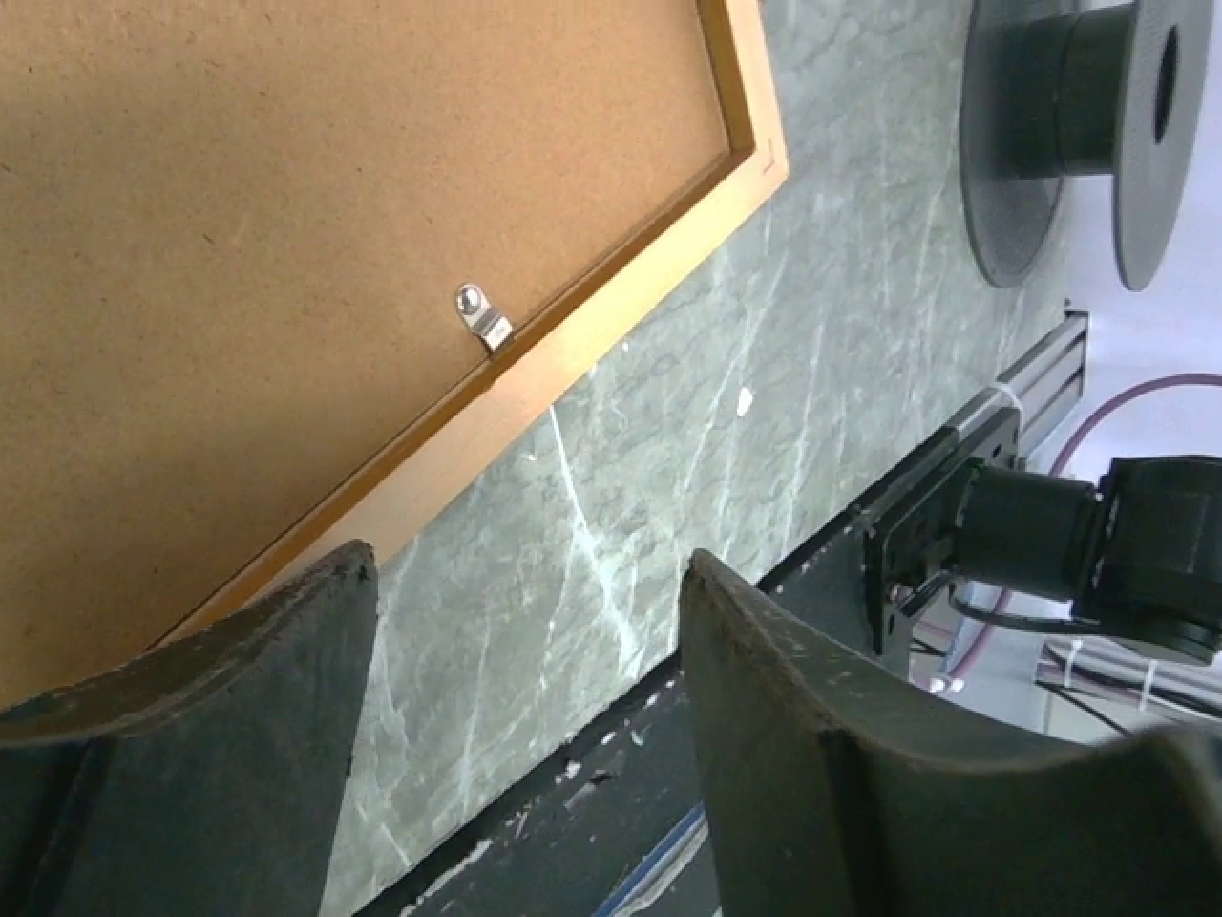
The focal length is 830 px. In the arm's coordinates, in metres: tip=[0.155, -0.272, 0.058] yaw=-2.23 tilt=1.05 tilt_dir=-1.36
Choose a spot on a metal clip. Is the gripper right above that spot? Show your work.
Metal clip: at (487, 323)
Going straight down, the gripper lands at: (432, 535)
Gap right in the image ≈ 0.020 m
Gap up in the image ≈ 0.043 m
Image right, in the arm's axes = (cos(yaw), sin(yaw)) = (cos(-2.23), sin(-2.23)) = (-0.612, -0.790)
Image up, in the arm's axes = (-sin(yaw), cos(yaw)) = (0.790, -0.612)
Move = gap right × image right + gap up × image up = 0.020 × (-0.612, -0.790) + 0.043 × (0.790, -0.612) = (0.022, -0.042) m
Goal = tip + move = (0.155, -0.272) + (0.022, -0.042) = (0.177, -0.314) m
Length of the move = √(0.022² + (-0.042)²) = 0.047 m
Lined up (within 0.02 m)? 0.047 ≥ 0.02, so no
